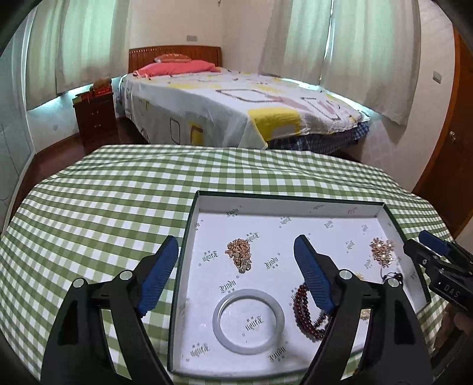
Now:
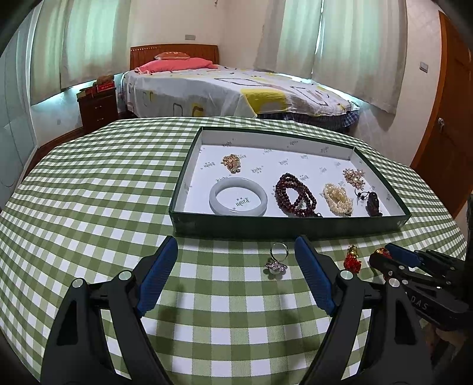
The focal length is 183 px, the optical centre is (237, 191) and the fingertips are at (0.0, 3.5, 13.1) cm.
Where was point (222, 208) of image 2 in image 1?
[230, 345]
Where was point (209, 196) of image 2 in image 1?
[212, 322]
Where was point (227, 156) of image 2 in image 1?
[233, 243]
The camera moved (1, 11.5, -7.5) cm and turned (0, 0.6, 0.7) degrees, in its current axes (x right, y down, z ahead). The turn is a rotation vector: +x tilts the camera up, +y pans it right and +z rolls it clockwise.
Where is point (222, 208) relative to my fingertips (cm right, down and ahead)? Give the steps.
In image 1: (230, 345)
Lens distortion: too large to triangulate
Depth by eye ≈ 19.8 cm
Right of the camera = (x - centre x) · depth / focal length = (222 - 237) · 19.8 / 183 = -1.6 cm
Down from the camera = (y - centre y) · depth / focal length = (208 - 191) · 19.8 / 183 = 1.8 cm
From the fingertips = (right, down, depth) - fingertips = (-1.6, 1.8, 19.8) - (0.0, 3.5, 13.1) = (-1.6, -1.7, 6.7) cm
Is that point where the fingertips would close? no
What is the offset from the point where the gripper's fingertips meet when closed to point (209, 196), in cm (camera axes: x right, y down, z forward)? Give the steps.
In image 1: (212, 322)
Lens distortion: too large to triangulate
Depth by eye ≈ 21.0 cm
Right of the camera = (x - centre x) · depth / focal length = (209 - 237) · 21.0 / 183 = -3.2 cm
Down from the camera = (y - centre y) · depth / focal length = (196 - 191) · 21.0 / 183 = 0.6 cm
From the fingertips = (right, down, depth) - fingertips = (-3.2, 0.6, 21.0) - (0.0, 3.5, 13.1) = (-3.2, -2.9, 7.9) cm
Is that point where the fingertips would close? no
